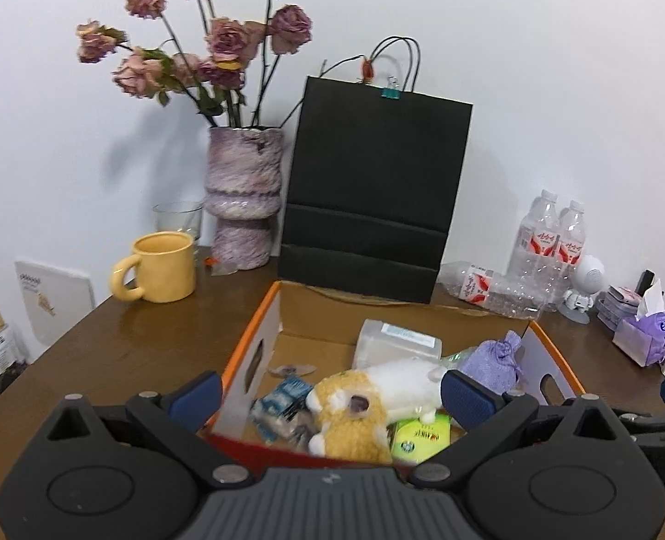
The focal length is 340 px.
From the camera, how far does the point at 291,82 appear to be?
551mm

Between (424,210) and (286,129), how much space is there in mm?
281

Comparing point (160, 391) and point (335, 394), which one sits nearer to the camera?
point (335, 394)

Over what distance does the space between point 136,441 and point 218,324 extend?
360 mm

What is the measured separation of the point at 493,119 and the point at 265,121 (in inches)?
16.33

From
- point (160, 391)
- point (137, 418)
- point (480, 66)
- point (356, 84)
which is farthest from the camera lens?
point (480, 66)

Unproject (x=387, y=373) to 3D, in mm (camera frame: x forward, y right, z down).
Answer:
(271, 46, 84)

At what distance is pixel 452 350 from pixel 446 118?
325mm

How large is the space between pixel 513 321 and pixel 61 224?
41.18 inches

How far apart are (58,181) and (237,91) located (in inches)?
25.26

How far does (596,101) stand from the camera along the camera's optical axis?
1.539 ft

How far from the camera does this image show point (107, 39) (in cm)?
35.5

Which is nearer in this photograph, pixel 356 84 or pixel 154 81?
pixel 154 81

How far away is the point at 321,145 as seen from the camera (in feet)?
1.588

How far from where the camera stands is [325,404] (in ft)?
0.831

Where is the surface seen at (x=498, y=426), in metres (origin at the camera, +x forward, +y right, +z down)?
(0.073, 0.042, 0.039)

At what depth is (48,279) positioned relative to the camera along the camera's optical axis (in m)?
0.797

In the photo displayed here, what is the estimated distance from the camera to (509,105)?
20.25 inches

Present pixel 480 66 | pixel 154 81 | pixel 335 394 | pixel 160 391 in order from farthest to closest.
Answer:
pixel 480 66
pixel 154 81
pixel 160 391
pixel 335 394

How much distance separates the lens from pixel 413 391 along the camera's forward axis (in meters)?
0.260

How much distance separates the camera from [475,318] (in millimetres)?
390

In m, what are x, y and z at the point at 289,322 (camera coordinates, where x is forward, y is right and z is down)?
(0.415, -0.053, 0.064)

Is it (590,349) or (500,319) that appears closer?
(500,319)
